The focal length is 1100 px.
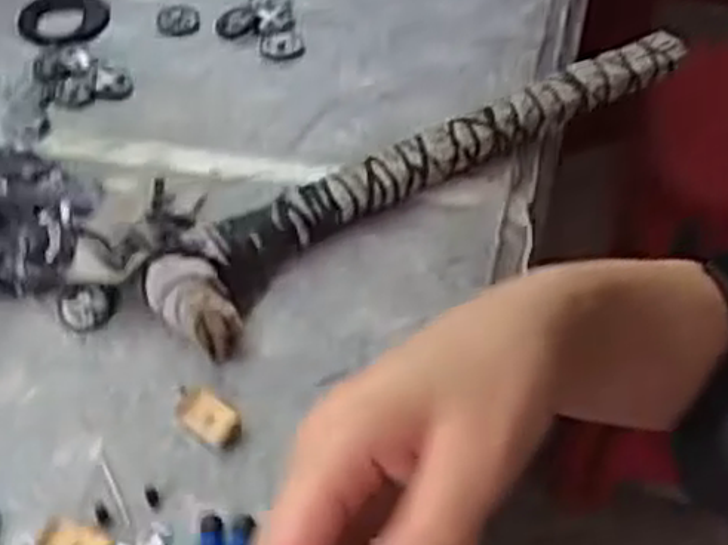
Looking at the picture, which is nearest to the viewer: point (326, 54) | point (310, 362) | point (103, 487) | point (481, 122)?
point (103, 487)

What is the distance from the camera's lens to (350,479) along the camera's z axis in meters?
0.275

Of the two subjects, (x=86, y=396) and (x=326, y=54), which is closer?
(x=86, y=396)

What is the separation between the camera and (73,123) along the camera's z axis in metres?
0.666

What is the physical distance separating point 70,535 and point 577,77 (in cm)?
38.7

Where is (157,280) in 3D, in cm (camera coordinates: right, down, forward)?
(-10.0, 0.4, 53.0)

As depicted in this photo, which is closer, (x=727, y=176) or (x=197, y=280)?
(x=197, y=280)

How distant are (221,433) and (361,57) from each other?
31.6 cm

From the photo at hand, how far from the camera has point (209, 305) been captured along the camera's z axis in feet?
1.707

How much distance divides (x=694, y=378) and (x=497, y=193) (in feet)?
0.871

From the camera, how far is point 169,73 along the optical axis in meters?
0.709

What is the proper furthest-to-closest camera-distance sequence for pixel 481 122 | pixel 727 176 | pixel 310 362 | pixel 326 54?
1. pixel 727 176
2. pixel 326 54
3. pixel 481 122
4. pixel 310 362

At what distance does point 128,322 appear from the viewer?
1.810ft

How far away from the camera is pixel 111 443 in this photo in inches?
19.67

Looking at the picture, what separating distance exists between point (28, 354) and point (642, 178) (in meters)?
0.785

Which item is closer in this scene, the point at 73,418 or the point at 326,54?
the point at 73,418

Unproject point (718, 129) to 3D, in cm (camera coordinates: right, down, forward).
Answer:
(36.4, -14.7, 115.4)

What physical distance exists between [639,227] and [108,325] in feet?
2.472

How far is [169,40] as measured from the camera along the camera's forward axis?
2.395 feet

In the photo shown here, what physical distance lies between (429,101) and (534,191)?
0.308ft

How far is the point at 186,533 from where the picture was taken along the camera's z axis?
461 mm

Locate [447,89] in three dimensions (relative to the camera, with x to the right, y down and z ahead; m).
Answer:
(0.051, -0.113, 0.688)

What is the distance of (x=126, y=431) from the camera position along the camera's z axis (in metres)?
0.507
